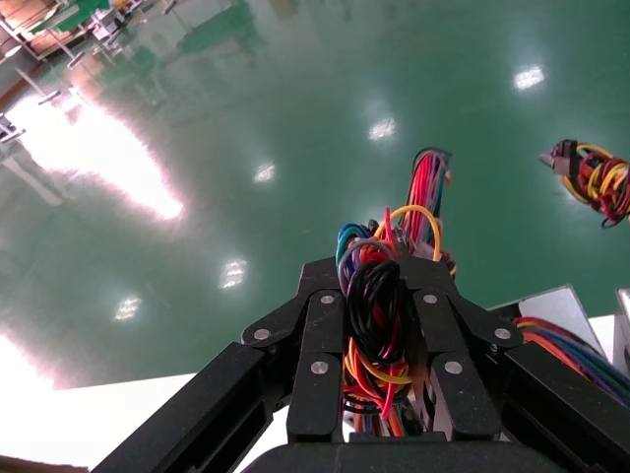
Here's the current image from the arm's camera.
**Question:** What's the additional depth of the point at column 564, row 168 compared with the point at column 600, row 372? Answer in cm. Format: JSON
**Answer:** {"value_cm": 3.5}

**Question:** I'd like to know the distance between the point at column 600, row 372 and the point at column 615, row 172. Answer in cm. Format: JSON
**Answer:** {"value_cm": 11.7}

**Question:** Compute the depth of the point at column 553, row 302 in camera coordinates. Answer in cm. Format: JSON
**Answer:** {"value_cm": 27.9}

**Question:** Report the depth value at the point at column 591, row 370. Answer in cm. Format: JSON
**Answer:** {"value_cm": 22.3}

**Question:** Work out how far the point at column 571, row 154 is from the camera's viewpoint. Answer in cm. Format: JSON
**Answer:** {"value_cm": 24.9}

**Question:** does the point at column 615, row 172 sit further than 60 cm away from the lens
Format: JSON
**Answer:** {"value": false}

**Question:** Q: distance between the point at column 591, row 370 and the point at column 571, row 154? Answer in cm. Format: JSON
**Answer:** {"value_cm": 12.5}

